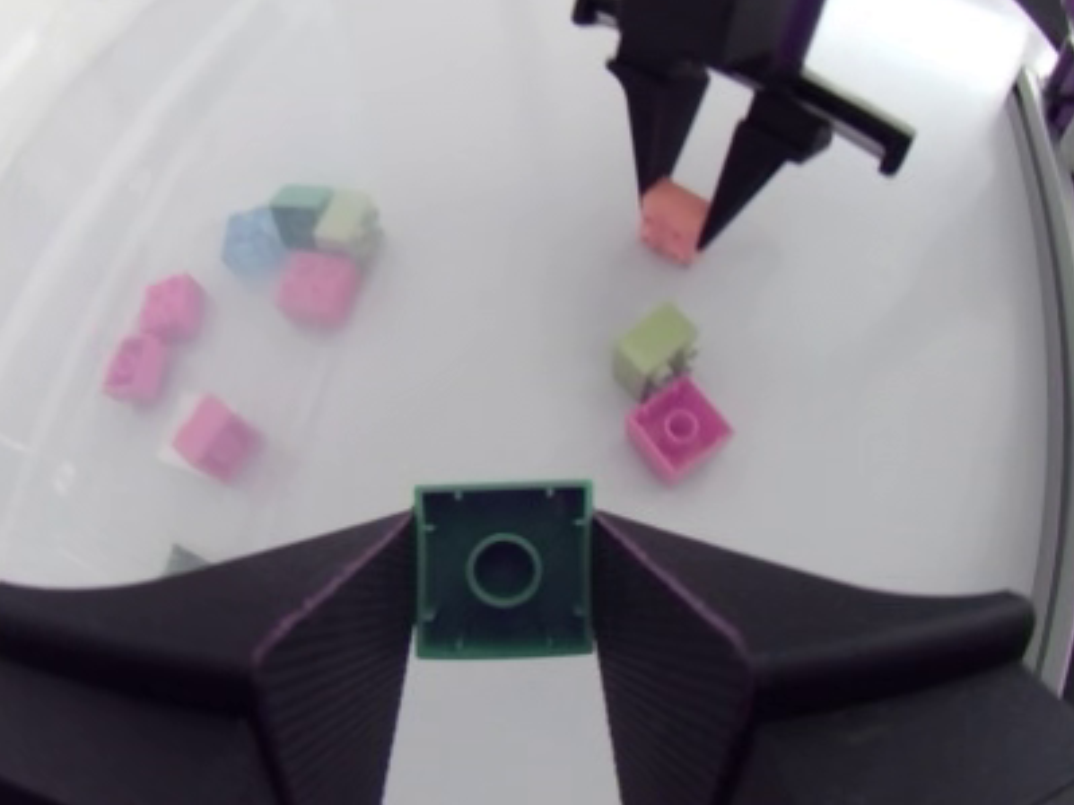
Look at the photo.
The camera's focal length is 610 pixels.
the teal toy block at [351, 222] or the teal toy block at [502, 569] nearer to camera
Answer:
the teal toy block at [502, 569]
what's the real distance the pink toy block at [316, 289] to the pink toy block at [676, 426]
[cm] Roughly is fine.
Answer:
approximately 18 centimeters
